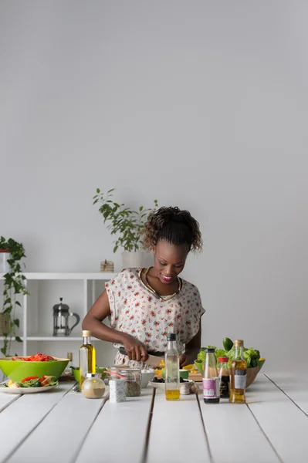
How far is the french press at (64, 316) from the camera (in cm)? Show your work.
Endpoints: (61, 297), (62, 335)
True size ≈ 25.7 cm
Size in the image = √((62 − 61)² + (335 − 297)²) = 38 px
Focal length ≈ 650 px
Depth = focal length × true size / size in the image = 650 × 25.7 / 38 = 439.6 cm
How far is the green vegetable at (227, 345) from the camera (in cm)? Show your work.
Endpoints: (227, 337), (227, 351)
True size ≈ 5.3 cm
Size in the image = 351 − 337 = 14 px
Depth = focal length × true size / size in the image = 650 × 5.3 / 14 = 246.1 cm
